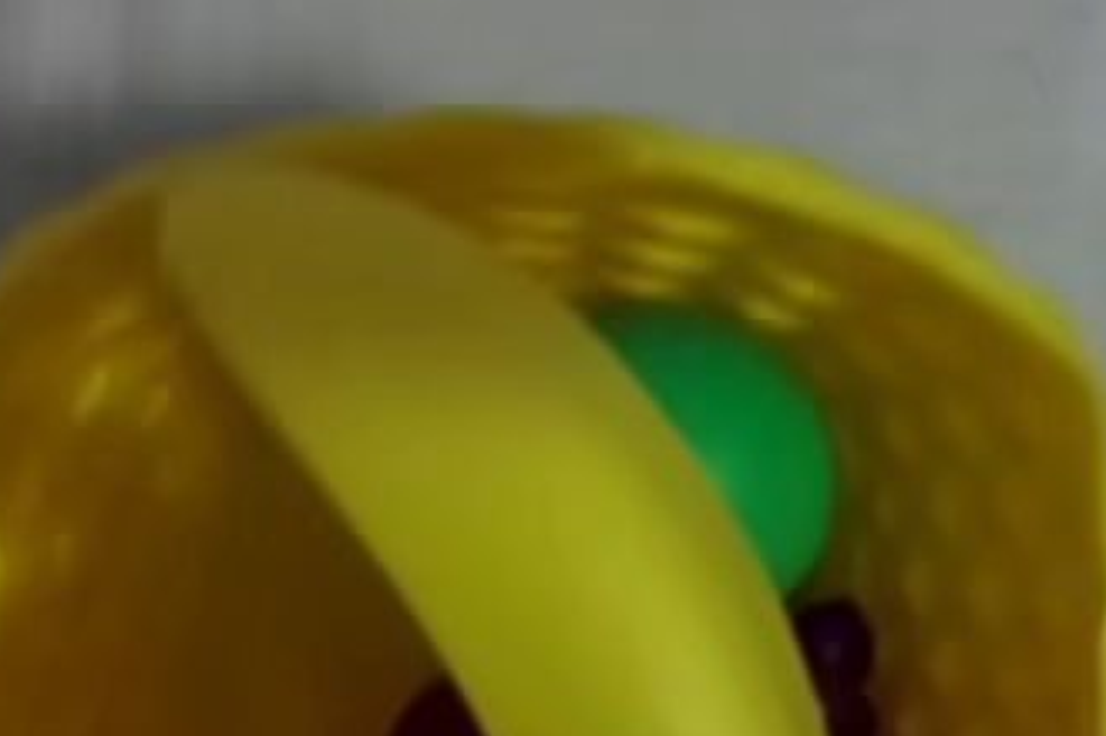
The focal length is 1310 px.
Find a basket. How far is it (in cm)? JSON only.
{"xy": [28, 562], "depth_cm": 19.0}
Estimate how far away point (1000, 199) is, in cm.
29.0
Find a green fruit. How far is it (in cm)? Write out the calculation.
Pixel: (734, 428)
Endpoints: (667, 308), (825, 537)
Size in the image = sqrt((825 - 667)^2 + (537 - 308)^2) = 278 px
Actual size ≈ 5.2 cm
Depth = focal length * actual size / size in the image = 1310 * 5.2 / 278 = 24.5 cm
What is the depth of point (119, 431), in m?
0.20
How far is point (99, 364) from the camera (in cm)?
19.0
